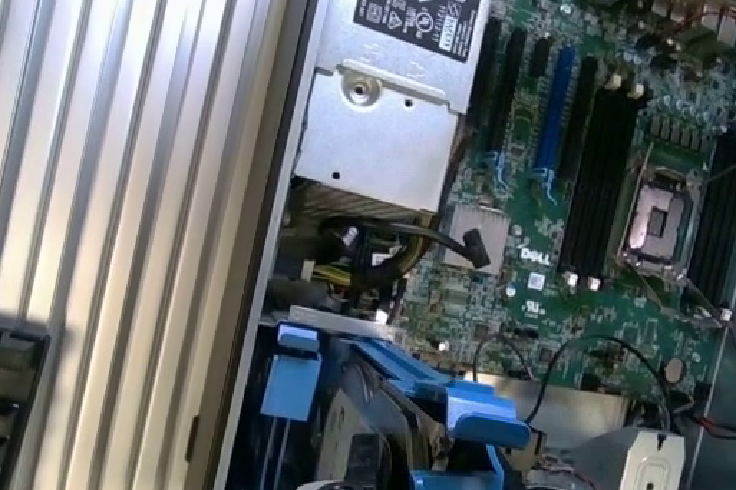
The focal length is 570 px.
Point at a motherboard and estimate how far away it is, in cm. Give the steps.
Position in the image: (580, 186)
Opposite edges: (552, 357), (653, 16)
Size in pixels = √((653 − 552)² + (357 − 16)²) = 356 px
True size ≈ 27.5 cm
Distance from the camera = focal length × true size ÷ size in pixels = 570 × 27.5 ÷ 356 = 44.0 cm
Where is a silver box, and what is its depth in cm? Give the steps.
Position in the image: (389, 96)
Opposite edges: (320, 51), (470, 83)
Size in pixels = √((470 − 320)² + (83 − 51)²) = 153 px
True size ≈ 6.5 cm
Distance from the camera = focal length × true size ÷ size in pixels = 570 × 6.5 ÷ 153 = 24.2 cm
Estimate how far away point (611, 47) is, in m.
0.428
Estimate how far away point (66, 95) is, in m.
0.348
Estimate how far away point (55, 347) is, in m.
0.359
